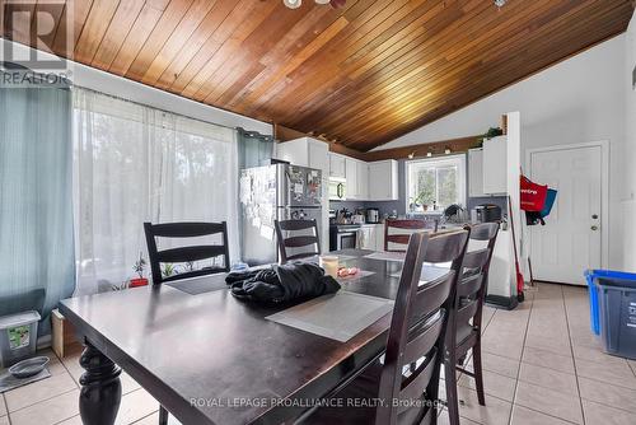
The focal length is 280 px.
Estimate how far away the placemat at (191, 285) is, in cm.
127.6
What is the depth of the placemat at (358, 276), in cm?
140.8
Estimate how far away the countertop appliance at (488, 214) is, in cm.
345.8
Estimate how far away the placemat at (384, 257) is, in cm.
194.6
